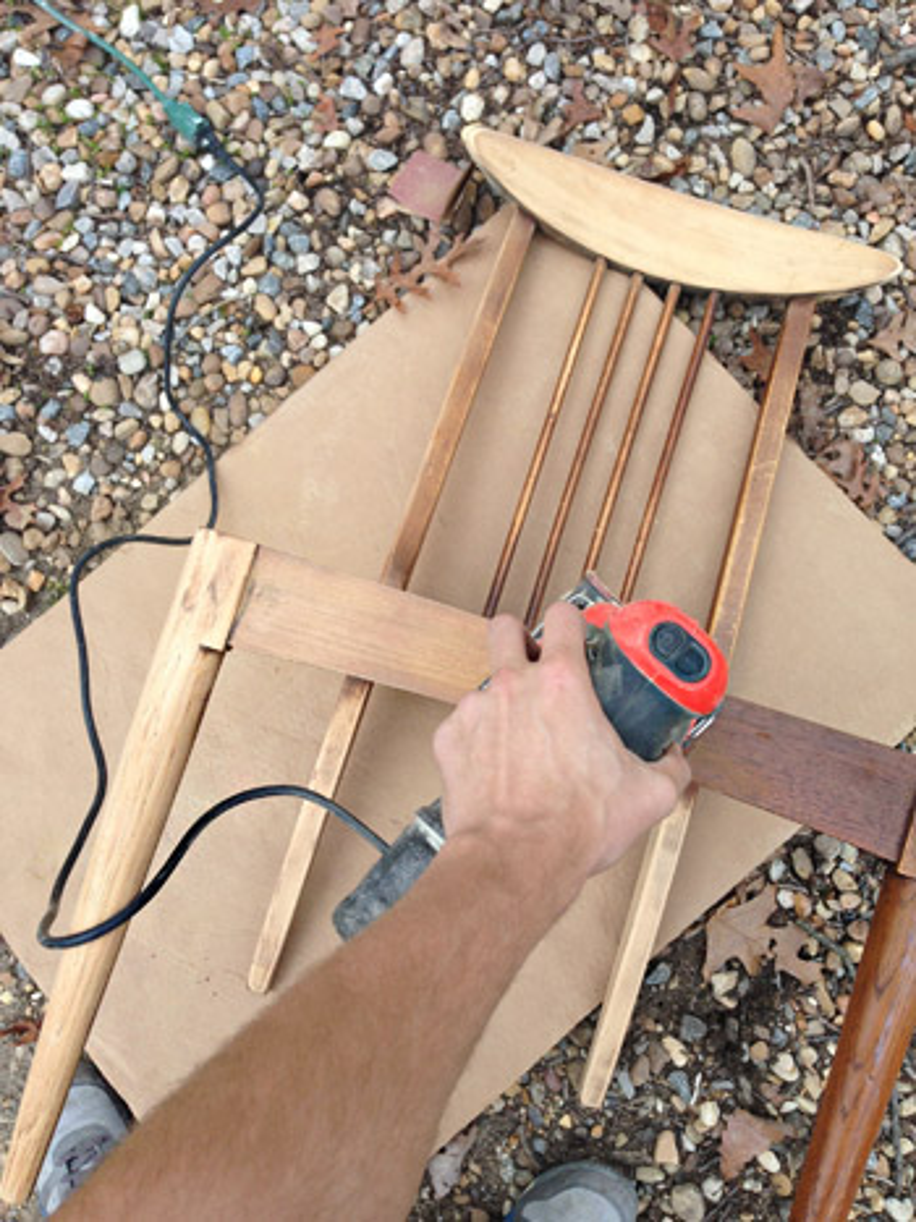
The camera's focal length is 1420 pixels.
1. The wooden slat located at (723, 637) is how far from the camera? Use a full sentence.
The estimated depth of the wooden slat located at (723, 637) from the camera is 107.0 cm.
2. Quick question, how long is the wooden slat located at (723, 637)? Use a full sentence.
The actual length of the wooden slat located at (723, 637) is close to 63.0 cm.
